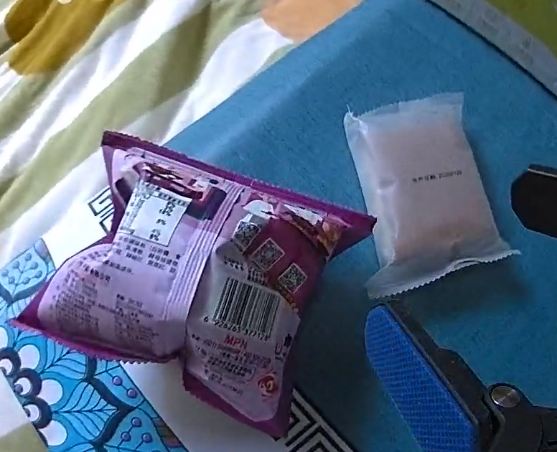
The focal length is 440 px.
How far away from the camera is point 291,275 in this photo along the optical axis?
0.18m

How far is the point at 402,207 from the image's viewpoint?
0.21 m

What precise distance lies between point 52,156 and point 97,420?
351 mm

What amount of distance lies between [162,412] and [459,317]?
16.4 centimetres

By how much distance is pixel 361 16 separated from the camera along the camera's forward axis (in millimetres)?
306

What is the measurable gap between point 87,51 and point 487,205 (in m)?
0.49

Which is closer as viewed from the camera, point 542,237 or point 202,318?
point 202,318

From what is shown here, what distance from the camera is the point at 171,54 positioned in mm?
482

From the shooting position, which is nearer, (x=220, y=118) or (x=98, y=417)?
(x=98, y=417)

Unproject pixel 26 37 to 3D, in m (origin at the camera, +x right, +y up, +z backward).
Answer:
(-0.361, 0.275, -0.524)

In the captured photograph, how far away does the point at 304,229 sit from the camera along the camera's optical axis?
18.3 cm

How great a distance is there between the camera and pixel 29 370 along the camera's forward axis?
0.21m

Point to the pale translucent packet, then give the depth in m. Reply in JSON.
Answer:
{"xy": [425, 195], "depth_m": 0.213}

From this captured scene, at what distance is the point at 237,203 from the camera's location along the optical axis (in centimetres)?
17.3

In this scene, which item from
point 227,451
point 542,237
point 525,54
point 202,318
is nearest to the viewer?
point 202,318

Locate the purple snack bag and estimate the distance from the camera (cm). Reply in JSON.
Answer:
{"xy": [193, 270], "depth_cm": 15.4}

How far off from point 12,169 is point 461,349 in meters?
0.49

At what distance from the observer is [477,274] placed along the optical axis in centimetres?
23.2

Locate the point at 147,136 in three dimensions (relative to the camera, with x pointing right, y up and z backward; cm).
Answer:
(-13.9, 9.6, -45.0)
